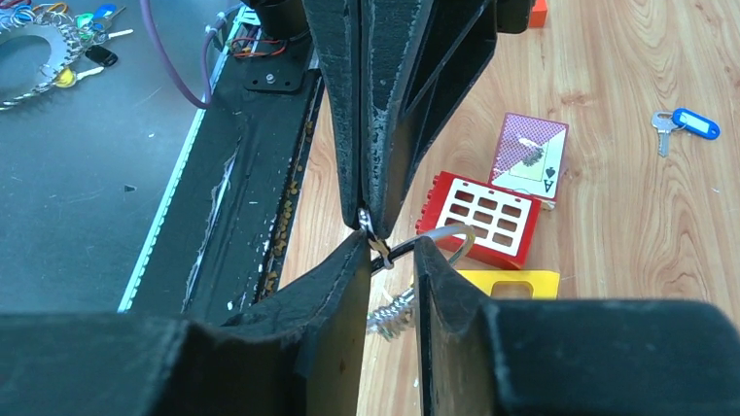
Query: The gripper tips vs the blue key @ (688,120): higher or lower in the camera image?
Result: lower
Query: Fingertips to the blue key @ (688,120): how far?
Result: 41.4 cm
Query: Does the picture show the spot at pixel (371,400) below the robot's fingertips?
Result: yes
